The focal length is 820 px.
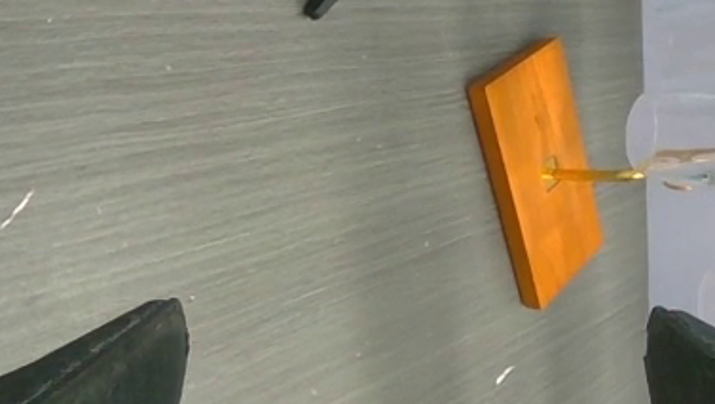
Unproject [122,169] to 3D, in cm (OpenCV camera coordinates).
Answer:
(-12.5, -1.7, 45.4)

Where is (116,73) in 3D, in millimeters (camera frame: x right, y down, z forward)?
(-127, -69, 448)

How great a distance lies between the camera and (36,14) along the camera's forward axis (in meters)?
0.42

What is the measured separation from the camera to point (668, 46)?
884 mm

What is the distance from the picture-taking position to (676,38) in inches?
34.47

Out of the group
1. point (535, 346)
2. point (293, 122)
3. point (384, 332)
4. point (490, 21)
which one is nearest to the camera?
point (293, 122)

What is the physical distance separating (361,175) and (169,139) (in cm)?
15.3

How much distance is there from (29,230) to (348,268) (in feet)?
0.73

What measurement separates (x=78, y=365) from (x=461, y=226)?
56.7 centimetres

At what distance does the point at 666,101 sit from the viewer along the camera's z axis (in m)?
0.52

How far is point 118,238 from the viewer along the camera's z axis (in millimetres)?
455

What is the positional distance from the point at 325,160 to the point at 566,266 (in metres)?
0.29

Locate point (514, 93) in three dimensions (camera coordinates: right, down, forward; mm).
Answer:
(131, -89, 668)

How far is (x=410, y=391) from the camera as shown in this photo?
62.9 cm

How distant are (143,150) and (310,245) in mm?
135

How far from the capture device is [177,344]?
0.477ft

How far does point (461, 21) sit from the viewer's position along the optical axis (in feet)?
2.12

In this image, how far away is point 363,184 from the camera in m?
0.58

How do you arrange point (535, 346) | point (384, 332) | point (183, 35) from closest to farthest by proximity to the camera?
1. point (183, 35)
2. point (384, 332)
3. point (535, 346)

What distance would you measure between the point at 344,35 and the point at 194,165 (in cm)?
14.7

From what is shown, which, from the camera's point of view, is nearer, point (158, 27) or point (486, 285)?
point (158, 27)

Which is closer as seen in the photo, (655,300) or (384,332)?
(384,332)

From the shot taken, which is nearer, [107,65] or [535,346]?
[107,65]
